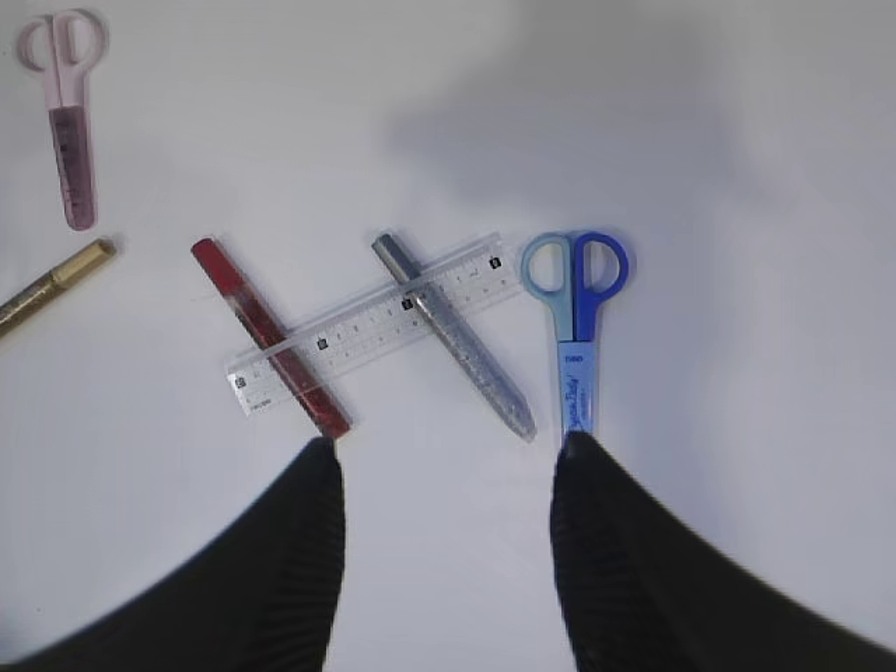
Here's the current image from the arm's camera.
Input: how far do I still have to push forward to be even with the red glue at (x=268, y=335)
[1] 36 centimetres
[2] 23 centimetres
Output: 2
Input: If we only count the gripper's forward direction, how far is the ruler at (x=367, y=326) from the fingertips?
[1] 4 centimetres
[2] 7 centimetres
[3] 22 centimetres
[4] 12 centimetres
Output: 3
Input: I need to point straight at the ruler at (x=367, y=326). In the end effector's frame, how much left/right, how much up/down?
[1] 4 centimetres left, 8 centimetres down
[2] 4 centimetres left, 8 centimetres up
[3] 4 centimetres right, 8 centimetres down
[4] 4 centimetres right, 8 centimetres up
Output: 1
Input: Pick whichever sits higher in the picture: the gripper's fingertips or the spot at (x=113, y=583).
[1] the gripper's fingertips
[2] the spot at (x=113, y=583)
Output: 1
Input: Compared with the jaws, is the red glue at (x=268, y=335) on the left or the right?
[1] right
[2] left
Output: 2
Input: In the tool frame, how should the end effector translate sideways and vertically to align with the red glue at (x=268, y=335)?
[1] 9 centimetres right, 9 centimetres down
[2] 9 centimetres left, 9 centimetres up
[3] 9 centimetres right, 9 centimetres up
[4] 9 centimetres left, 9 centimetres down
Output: 4
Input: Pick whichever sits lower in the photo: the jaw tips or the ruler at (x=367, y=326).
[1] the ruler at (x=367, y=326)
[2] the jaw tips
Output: 2
